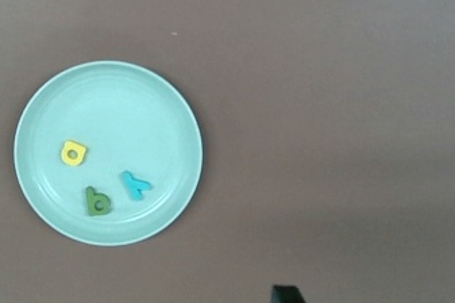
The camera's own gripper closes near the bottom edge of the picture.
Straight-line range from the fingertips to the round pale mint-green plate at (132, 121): 40.6 centimeters.
